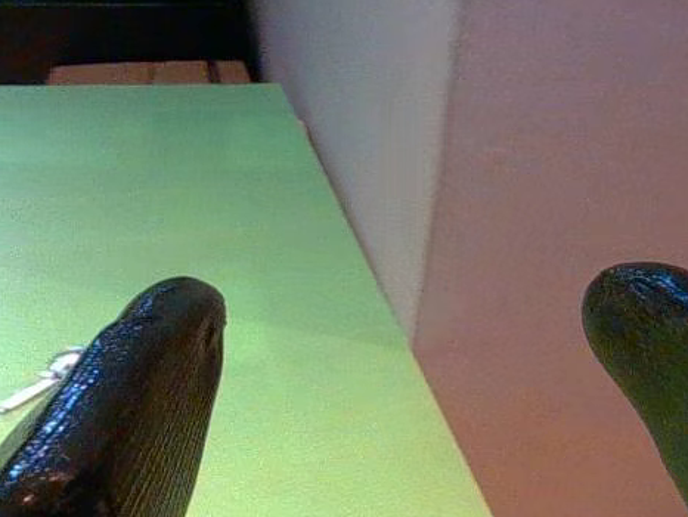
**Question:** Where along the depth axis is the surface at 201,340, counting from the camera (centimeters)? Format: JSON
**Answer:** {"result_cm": 8.8}

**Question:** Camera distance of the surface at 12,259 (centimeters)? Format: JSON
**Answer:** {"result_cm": 37.5}

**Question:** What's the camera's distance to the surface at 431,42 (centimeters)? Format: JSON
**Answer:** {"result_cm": 23.8}

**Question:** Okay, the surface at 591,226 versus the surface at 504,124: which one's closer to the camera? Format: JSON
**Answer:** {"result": "surface at 504,124"}

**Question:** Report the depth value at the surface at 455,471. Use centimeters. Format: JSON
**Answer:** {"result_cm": 26.6}

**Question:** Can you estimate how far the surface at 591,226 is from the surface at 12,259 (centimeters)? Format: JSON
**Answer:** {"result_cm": 33.7}

